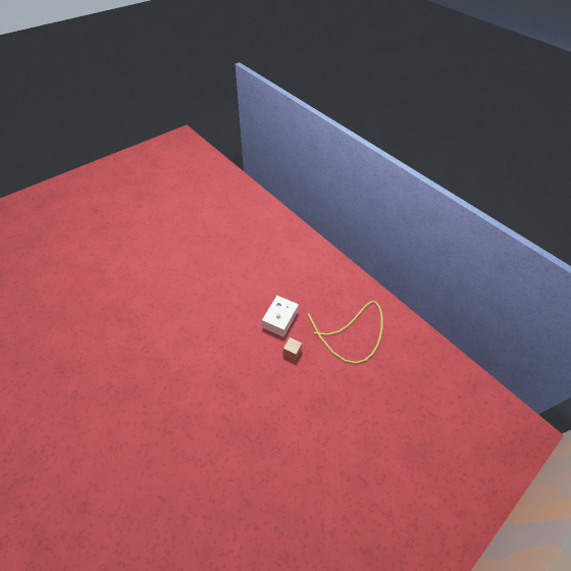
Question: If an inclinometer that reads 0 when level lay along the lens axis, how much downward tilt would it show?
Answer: around 54 degrees

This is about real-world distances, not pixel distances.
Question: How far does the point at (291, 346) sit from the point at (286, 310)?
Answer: around 9 cm

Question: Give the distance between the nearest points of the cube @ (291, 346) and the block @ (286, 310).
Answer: around 2 cm

